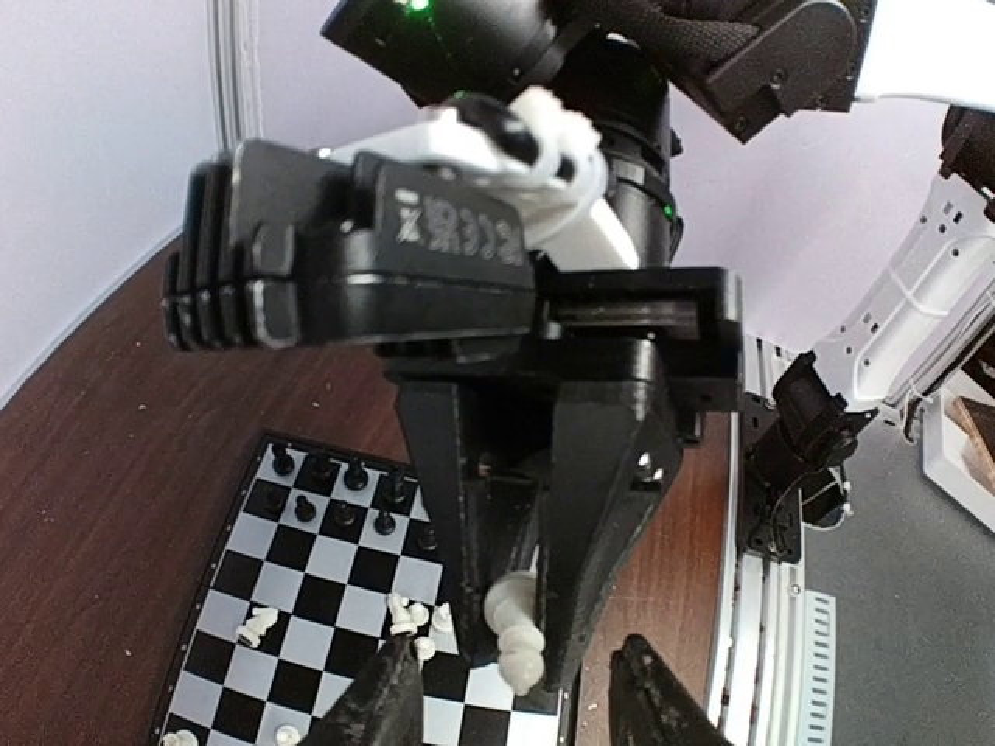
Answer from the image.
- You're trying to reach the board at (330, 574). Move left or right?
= left
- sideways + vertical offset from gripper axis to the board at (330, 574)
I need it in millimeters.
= left 131, down 171
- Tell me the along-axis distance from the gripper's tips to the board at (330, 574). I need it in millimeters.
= 189
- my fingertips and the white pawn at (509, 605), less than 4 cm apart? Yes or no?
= yes
